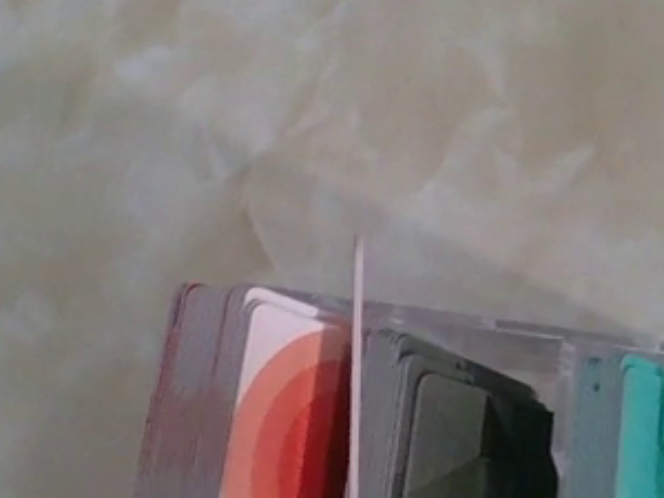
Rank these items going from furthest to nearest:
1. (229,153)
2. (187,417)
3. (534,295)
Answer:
(229,153)
(534,295)
(187,417)

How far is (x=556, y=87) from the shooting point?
0.777 ft

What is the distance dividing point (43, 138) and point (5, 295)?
50 millimetres

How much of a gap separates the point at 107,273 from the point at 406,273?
8.6 centimetres

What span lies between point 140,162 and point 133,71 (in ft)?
0.10

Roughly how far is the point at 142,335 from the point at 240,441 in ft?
0.33

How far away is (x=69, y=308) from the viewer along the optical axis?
0.25 metres

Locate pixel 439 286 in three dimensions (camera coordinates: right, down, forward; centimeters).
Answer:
(2.8, 1.0, 22.6)

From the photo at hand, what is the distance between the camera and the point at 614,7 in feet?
0.79

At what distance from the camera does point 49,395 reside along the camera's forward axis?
0.791 ft

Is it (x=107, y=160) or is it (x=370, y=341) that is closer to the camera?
(x=370, y=341)

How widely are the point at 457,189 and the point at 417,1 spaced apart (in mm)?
60

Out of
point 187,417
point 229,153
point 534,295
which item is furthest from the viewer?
point 229,153

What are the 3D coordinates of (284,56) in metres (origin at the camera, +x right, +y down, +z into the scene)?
(-0.014, -0.056, 0.258)

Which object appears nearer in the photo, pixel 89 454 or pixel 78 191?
pixel 89 454

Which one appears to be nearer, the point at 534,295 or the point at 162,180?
the point at 534,295

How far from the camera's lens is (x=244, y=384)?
14.9 centimetres

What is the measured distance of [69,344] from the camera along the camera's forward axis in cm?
24.5

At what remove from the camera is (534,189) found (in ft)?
0.75

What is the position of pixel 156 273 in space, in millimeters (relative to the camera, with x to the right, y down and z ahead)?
(-49, 7, 245)

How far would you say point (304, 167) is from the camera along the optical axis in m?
0.25

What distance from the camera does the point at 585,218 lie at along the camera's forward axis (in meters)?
0.22
